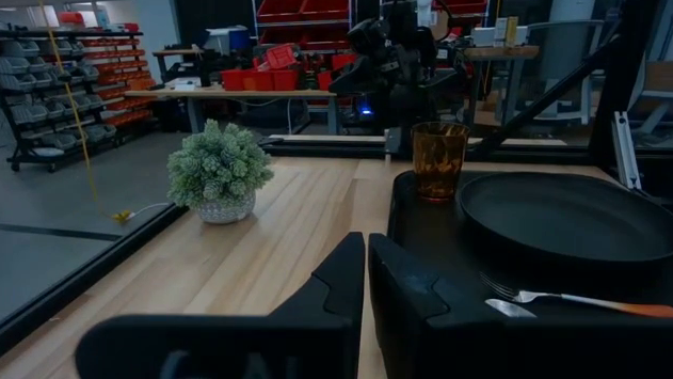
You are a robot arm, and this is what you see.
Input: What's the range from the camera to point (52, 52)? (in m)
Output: Approx. 3.4m.
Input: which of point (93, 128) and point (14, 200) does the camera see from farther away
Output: Point (93, 128).
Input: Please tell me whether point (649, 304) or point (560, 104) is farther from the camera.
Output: Point (560, 104).
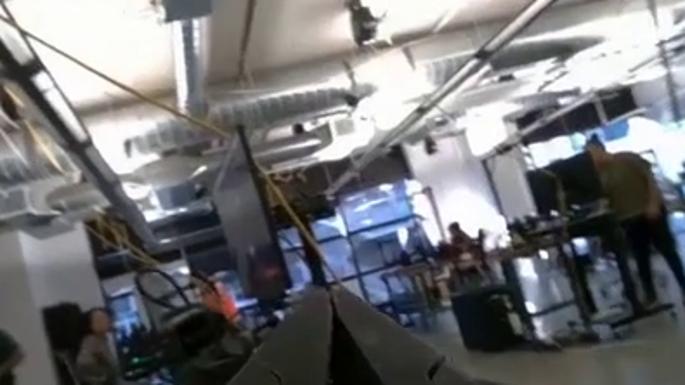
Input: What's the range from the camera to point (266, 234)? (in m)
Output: Approx. 1.2m.
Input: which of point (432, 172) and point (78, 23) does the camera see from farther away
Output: Point (432, 172).
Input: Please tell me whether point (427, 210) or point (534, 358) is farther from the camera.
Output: Point (427, 210).
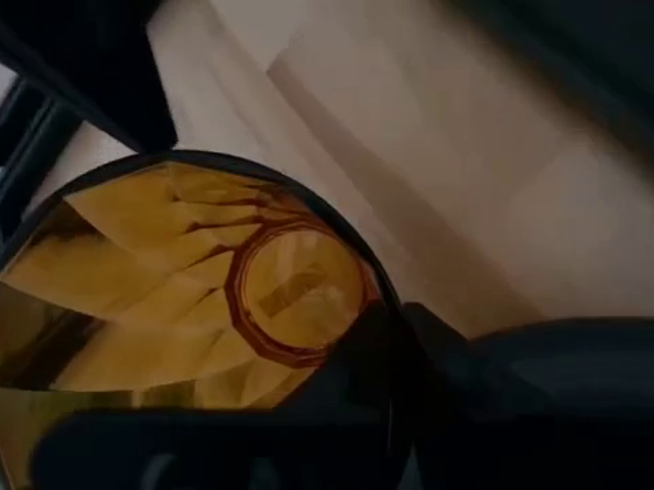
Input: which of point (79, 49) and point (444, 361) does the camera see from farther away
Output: Point (79, 49).
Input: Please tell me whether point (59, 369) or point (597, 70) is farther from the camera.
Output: Point (597, 70).
